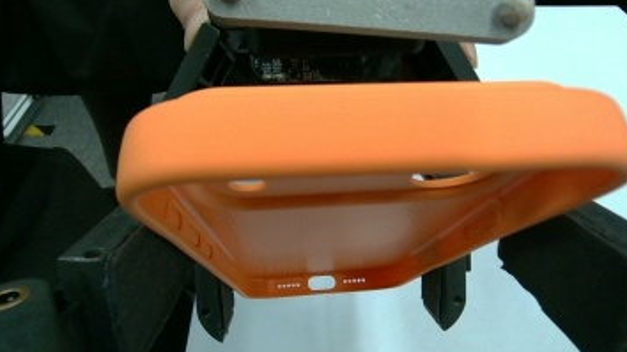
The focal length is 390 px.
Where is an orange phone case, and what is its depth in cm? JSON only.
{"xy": [309, 213], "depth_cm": 7.6}
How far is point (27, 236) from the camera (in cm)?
27.3
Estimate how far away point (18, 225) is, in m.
0.281
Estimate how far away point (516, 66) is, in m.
0.417
